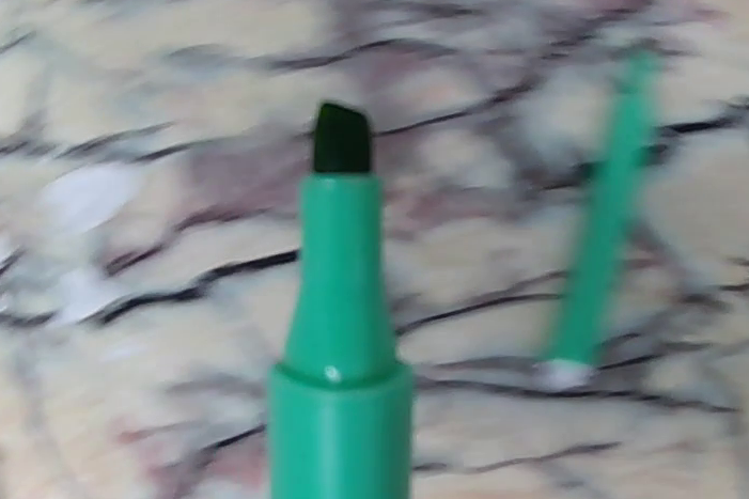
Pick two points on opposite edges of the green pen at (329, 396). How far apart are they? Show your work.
True size ≈ 1.3 cm
Edge pixels: (269, 396), (412, 396)
Size in pixels = 412 - 269 = 143 px
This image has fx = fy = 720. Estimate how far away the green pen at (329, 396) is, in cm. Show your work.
Distance = focal length · true size / size in pixels = 720 · 1.3 / 143 = 6.5 cm
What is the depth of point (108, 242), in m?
0.24
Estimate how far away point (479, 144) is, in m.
0.24
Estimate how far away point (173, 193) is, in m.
0.25
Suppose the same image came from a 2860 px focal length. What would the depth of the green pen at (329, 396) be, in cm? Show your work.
Distance = focal length · true size / size in pixels = 2860 · 1.3 / 143 = 26.0 cm
